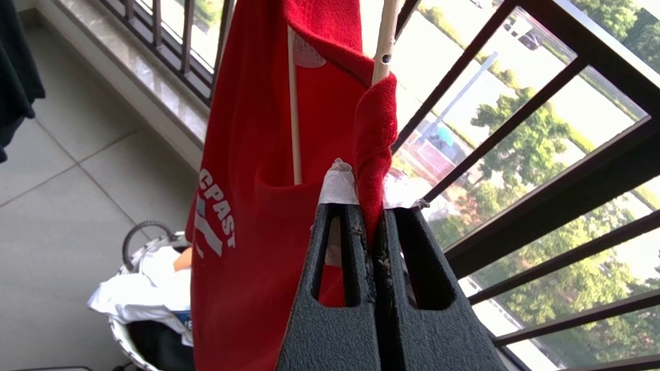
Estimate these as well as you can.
Which has the larger distance to the camera, the spot at pixel column 131, row 267 or the spot at pixel column 133, row 166? I think the spot at pixel column 133, row 166.
quick q: the spot at pixel column 583, row 147 farther from cam than the spot at pixel column 59, row 238? Return a boolean. false
Tell which is farther away: the spot at pixel column 477, row 294 or the spot at pixel column 164, row 98. The spot at pixel column 164, row 98 is further.
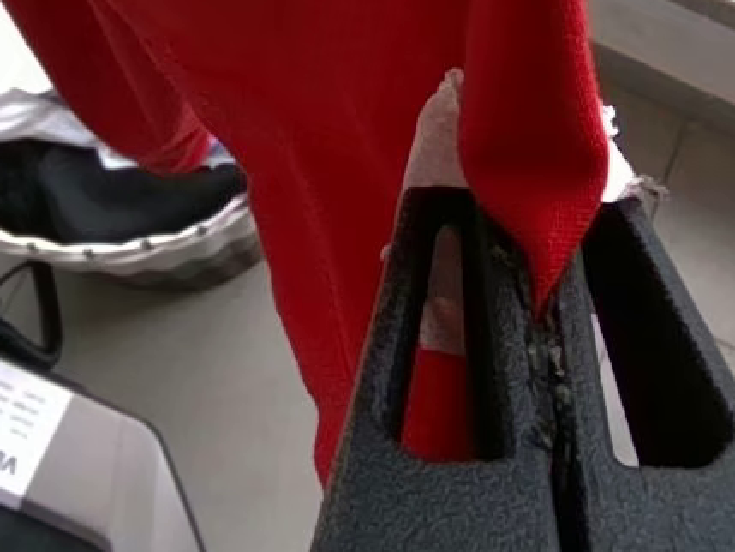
Which has the larger distance to the camera, the spot at pixel column 103, row 347 or the spot at pixel column 23, row 198? I think the spot at pixel column 103, row 347.
quick q: the spot at pixel column 50, row 309 farther from cam than the spot at pixel column 31, row 381? Return a boolean. true
Tell which is farther away: the spot at pixel column 98, row 436 or the spot at pixel column 175, row 319. The spot at pixel column 175, row 319 is further.
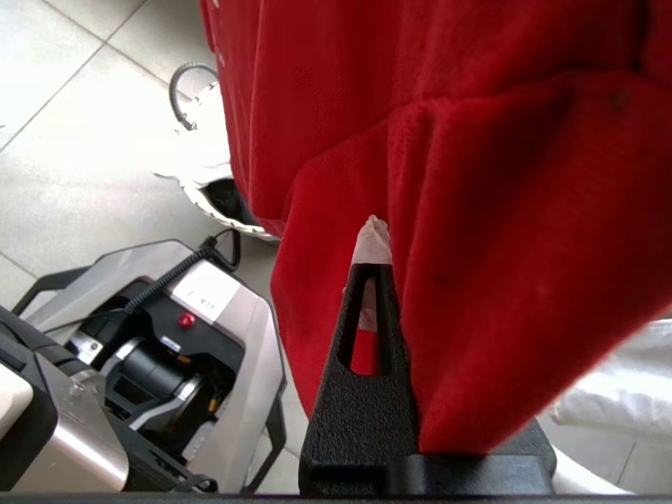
Which has the larger distance to the camera, the spot at pixel column 232, row 285 or the spot at pixel column 57, row 213? I think the spot at pixel column 57, row 213.
quick q: the spot at pixel column 116, row 233 farther from cam than the spot at pixel column 92, row 466? Return a boolean. true
Tell which is farther away: the spot at pixel column 186, row 338 or the spot at pixel column 171, row 220. The spot at pixel column 171, row 220 is further.
